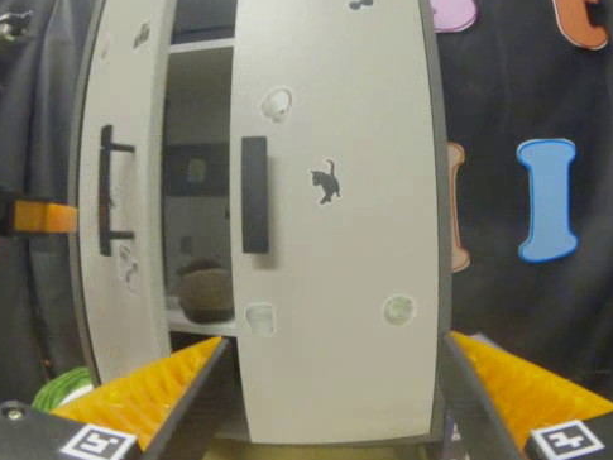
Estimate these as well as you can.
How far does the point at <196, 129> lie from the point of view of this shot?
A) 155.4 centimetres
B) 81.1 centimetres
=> B
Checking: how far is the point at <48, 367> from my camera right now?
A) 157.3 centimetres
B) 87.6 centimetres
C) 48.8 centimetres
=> B
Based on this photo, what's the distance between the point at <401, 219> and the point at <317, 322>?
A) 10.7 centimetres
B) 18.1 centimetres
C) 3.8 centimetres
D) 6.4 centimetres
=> B
